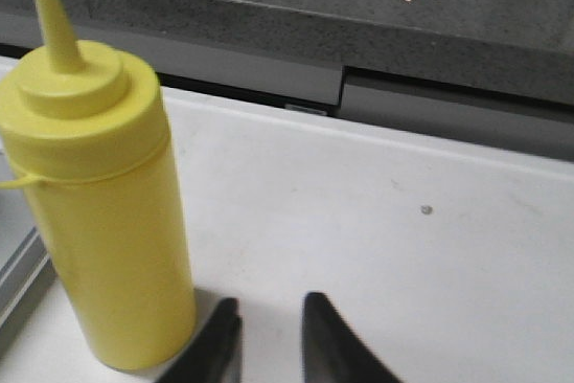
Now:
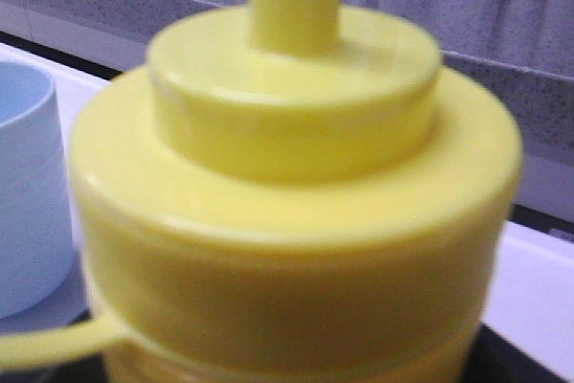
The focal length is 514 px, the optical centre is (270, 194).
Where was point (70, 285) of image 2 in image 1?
out of view
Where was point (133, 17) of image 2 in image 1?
out of view
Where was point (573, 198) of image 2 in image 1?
[291, 82]
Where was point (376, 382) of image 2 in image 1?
[128, 176]
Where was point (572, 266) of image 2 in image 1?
[295, 126]
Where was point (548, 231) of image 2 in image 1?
[283, 107]
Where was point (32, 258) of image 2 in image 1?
out of view
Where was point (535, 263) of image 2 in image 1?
[273, 129]
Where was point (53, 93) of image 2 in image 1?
out of view
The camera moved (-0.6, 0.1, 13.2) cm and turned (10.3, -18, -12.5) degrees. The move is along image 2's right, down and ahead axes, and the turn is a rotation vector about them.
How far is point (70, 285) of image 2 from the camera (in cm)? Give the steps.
In image 1: out of view, so can't triangulate
Depth by eye ≈ 21.7 cm
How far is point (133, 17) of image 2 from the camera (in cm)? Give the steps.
In image 1: out of view, so can't triangulate
Depth by eye ≈ 43.8 cm
